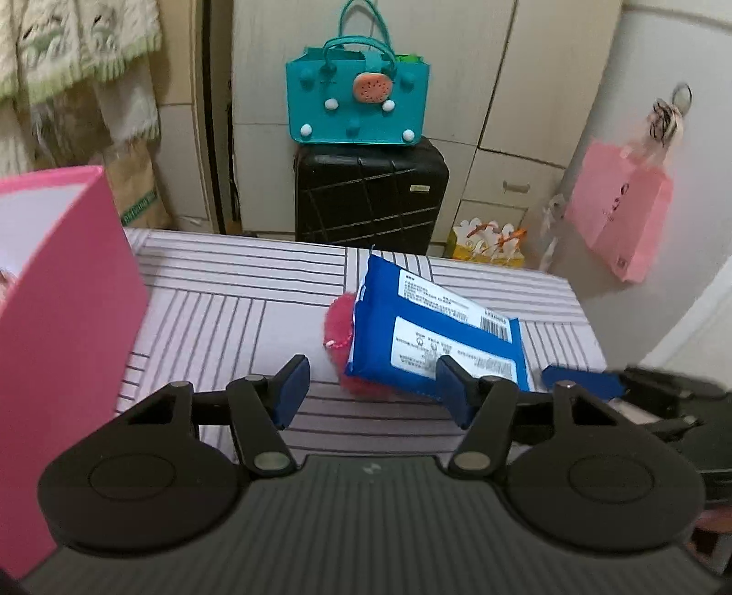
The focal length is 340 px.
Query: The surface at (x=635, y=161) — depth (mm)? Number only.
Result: 600
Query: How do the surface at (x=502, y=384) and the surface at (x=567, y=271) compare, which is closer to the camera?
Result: surface at (x=502, y=384)
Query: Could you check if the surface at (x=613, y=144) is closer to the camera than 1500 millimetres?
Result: Yes
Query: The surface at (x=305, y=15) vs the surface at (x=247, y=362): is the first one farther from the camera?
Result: Yes
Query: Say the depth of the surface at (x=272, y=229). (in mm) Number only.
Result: 1080
